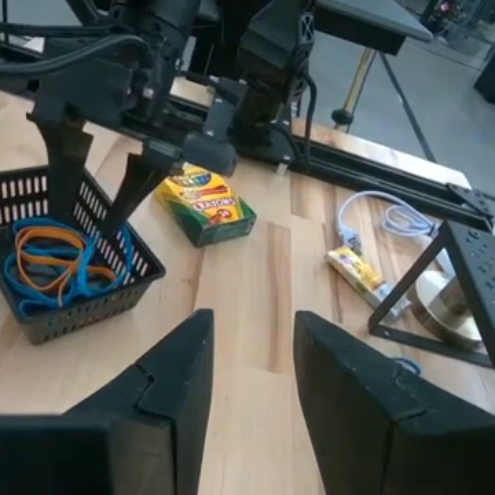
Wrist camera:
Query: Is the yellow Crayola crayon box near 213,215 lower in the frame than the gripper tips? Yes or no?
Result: no
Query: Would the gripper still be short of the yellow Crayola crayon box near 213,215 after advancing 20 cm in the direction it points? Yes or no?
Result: yes
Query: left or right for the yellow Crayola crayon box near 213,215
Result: left
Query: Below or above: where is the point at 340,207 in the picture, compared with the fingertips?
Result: above
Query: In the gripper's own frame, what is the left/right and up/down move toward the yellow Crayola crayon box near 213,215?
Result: 1.8 cm to the left, then 7.2 cm down
